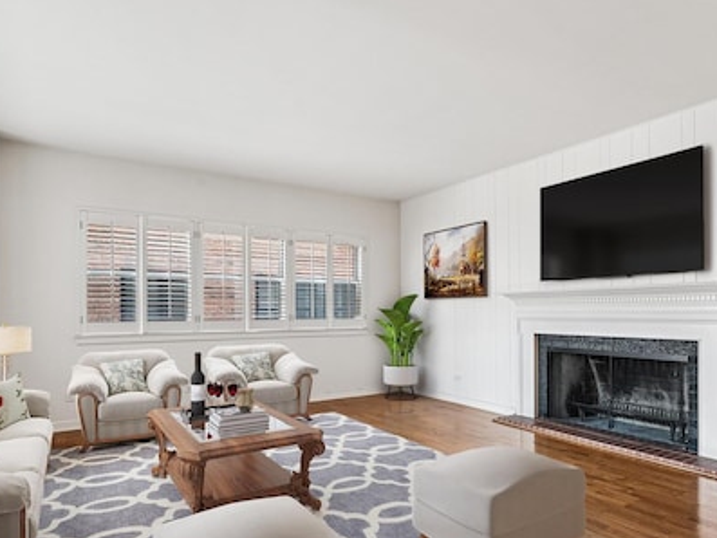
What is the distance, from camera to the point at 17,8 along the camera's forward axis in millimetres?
3028

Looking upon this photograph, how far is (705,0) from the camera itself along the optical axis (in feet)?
9.19

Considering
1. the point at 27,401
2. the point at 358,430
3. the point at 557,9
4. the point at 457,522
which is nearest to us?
the point at 457,522

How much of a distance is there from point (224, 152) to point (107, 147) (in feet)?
3.85

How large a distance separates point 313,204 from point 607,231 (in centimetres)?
383

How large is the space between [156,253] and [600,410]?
520 cm

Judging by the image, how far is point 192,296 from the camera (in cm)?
614

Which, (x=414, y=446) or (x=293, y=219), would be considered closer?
(x=414, y=446)

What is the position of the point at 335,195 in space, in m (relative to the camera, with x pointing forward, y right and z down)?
(7.32, -0.32, -1.02)

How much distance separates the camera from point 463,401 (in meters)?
6.49

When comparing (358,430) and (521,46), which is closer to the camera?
(521,46)

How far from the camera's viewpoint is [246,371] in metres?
5.45

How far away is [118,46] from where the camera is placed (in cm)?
341

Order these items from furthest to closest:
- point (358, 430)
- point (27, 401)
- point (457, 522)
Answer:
point (358, 430) → point (27, 401) → point (457, 522)

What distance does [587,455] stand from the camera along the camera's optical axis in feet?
13.7

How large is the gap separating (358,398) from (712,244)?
4594 millimetres

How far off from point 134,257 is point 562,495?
5121mm

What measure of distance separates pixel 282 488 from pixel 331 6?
289cm

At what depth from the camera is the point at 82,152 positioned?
5666 mm

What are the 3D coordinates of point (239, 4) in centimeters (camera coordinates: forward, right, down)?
(295, -65, -145)

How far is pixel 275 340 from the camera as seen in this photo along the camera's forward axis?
21.8ft

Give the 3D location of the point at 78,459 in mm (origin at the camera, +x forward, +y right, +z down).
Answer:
(4221, -2340, 1609)

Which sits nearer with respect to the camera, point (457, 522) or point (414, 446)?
point (457, 522)
